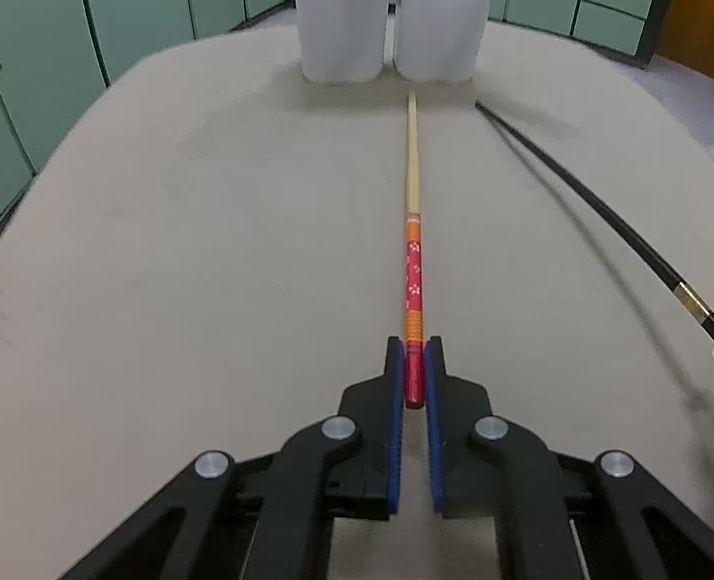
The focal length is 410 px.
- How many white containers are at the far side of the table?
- There are two white containers.
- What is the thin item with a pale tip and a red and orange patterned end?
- A chopstick
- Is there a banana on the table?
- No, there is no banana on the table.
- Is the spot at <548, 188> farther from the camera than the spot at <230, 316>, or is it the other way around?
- The spot at <548, 188>.
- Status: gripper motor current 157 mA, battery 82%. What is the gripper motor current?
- The gripper motor current is 157 mA.
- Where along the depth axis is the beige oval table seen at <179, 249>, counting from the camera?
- 19.3 cm.
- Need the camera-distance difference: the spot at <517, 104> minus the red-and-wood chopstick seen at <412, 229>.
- 9.2 cm.
